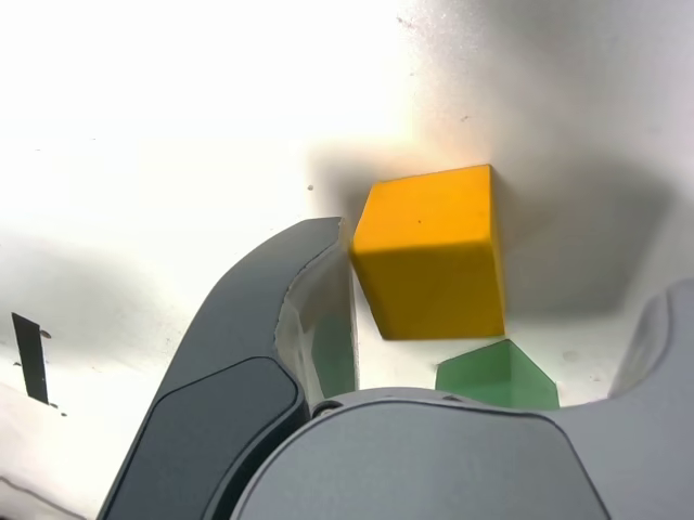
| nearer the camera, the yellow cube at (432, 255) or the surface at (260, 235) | The yellow cube at (432, 255). |
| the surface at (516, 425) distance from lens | 2.2 inches. |
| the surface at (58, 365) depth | 12.9 inches. |
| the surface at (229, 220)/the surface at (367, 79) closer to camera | The surface at (367, 79). |
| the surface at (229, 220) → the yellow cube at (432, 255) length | 4.0 inches. |
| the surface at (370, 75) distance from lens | 5.1 inches. |
